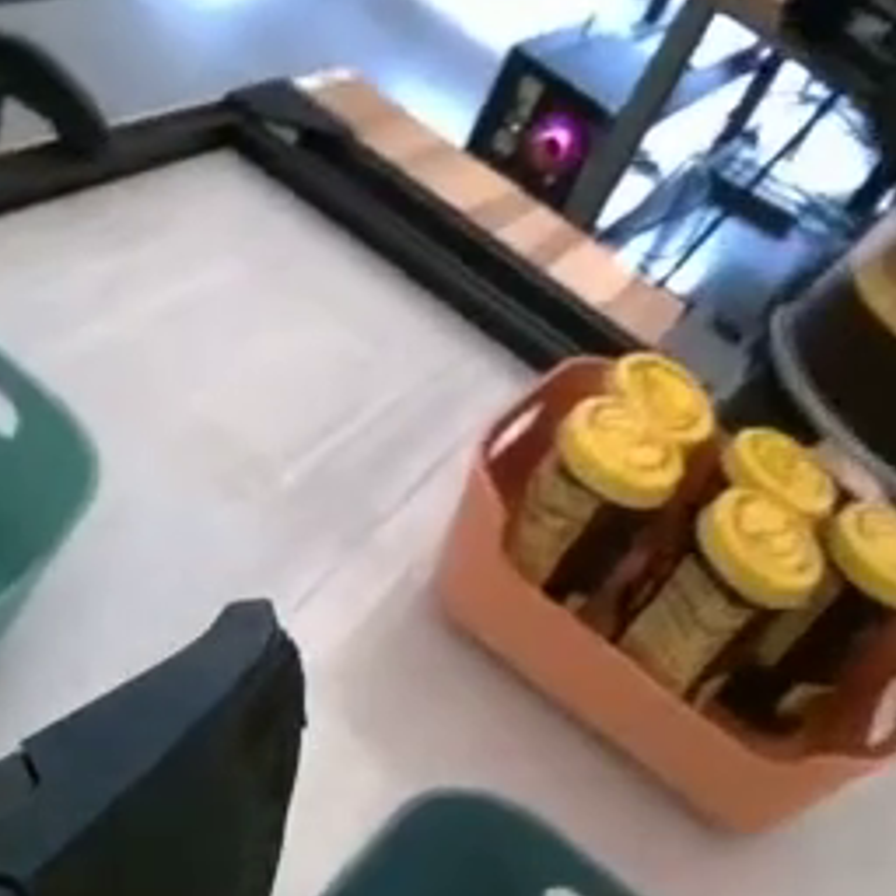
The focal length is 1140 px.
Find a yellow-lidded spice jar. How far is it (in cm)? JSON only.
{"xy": [747, 575], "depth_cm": 41.6}
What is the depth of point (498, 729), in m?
0.451
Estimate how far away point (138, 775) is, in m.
0.071
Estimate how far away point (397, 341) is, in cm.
61.1
